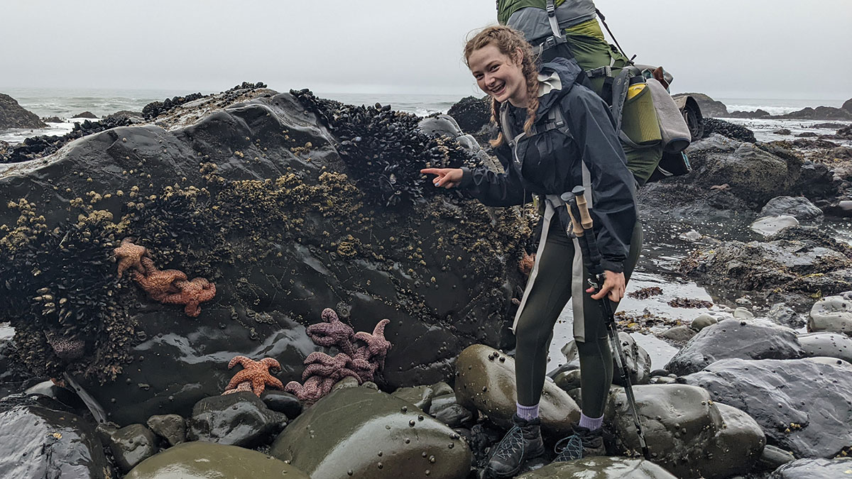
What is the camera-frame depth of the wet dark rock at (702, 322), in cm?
643.8
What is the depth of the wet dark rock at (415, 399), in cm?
460.2
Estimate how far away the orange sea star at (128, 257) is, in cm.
402.7
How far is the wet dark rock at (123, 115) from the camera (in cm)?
487.1
